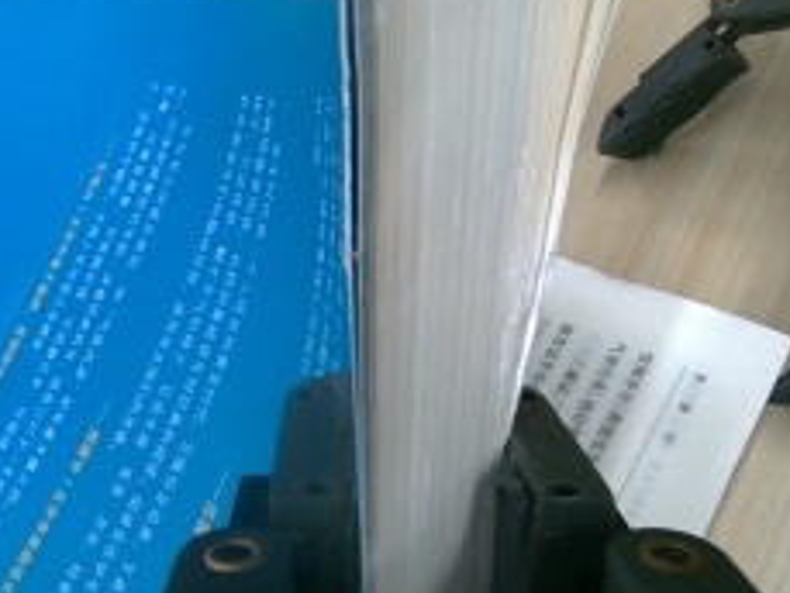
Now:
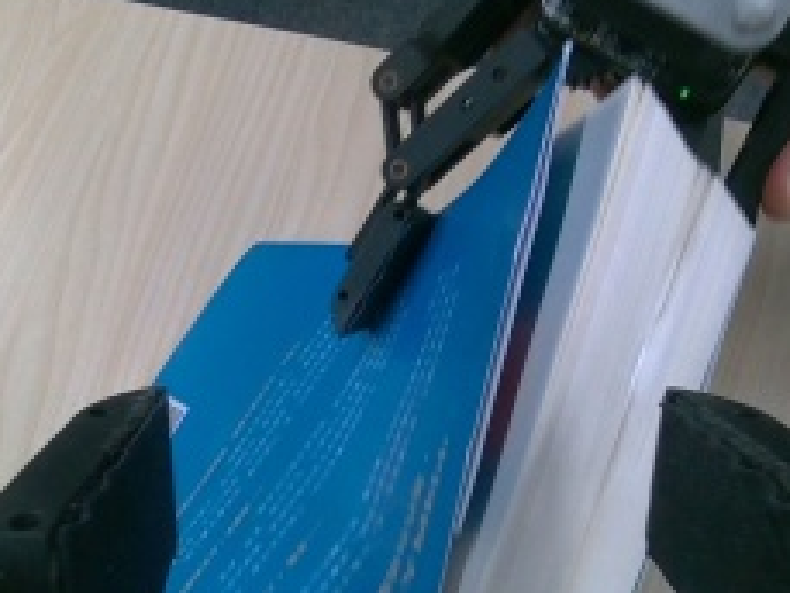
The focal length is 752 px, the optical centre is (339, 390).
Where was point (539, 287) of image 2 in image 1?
moved
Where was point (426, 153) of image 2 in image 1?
moved
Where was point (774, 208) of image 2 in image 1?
moved
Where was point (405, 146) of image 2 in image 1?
moved
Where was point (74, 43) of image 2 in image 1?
out of view
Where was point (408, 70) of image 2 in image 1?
moved
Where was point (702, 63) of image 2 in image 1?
out of view
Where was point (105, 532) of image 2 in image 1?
on the gripper
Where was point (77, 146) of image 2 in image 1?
out of view
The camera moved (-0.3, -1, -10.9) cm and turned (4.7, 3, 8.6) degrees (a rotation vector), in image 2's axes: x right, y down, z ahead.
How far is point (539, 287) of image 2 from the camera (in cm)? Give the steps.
In image 1: it moved, so can't triangulate
Estimated depth ≈ 15.2 cm
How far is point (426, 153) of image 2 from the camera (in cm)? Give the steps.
In image 1: it moved, so can't triangulate
Estimated depth ≈ 19.5 cm
